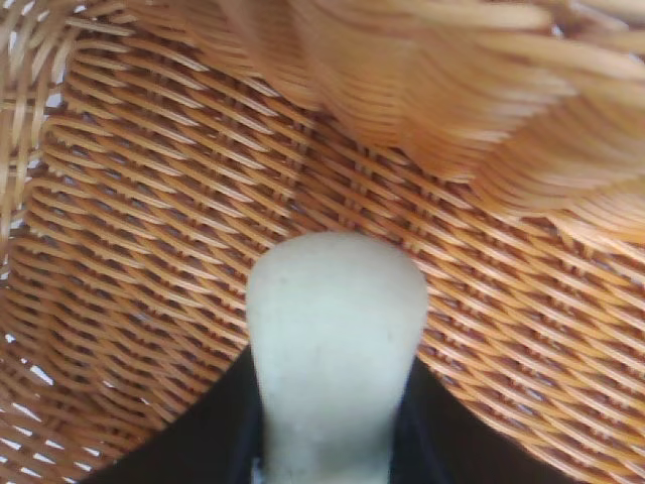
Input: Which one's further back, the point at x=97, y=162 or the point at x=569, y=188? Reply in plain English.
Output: Ranking the point at x=97, y=162 and the point at x=569, y=188 by depth, the farther comes out as the point at x=97, y=162.
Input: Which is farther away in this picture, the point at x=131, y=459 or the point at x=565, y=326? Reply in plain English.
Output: Of the two, the point at x=131, y=459 and the point at x=565, y=326, the farther is the point at x=565, y=326.
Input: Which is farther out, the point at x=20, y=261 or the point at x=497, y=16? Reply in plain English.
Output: For the point at x=20, y=261 versus the point at x=497, y=16, the deeper object is the point at x=20, y=261.
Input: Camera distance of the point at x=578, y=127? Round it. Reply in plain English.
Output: Seen from the camera, the point at x=578, y=127 lies at a depth of 0.09 meters.
